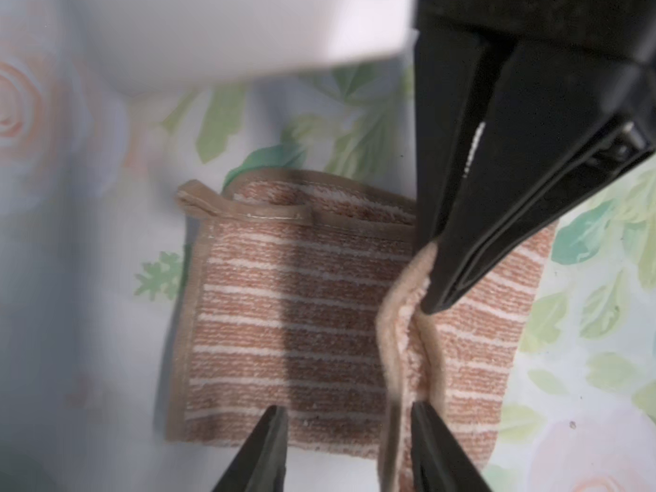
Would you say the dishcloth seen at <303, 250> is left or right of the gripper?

left

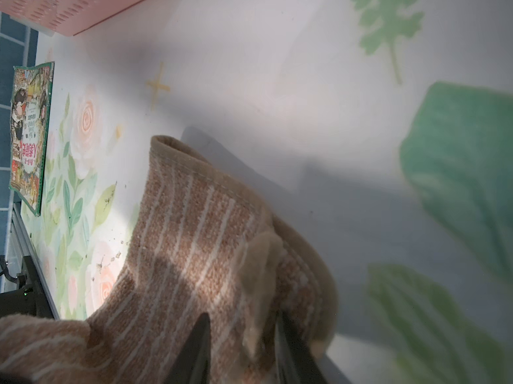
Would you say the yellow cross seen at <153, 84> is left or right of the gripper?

left

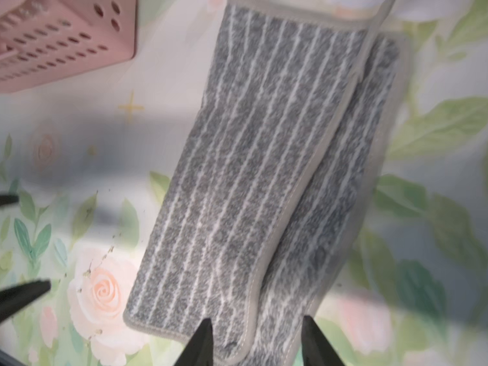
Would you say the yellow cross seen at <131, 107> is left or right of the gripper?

left

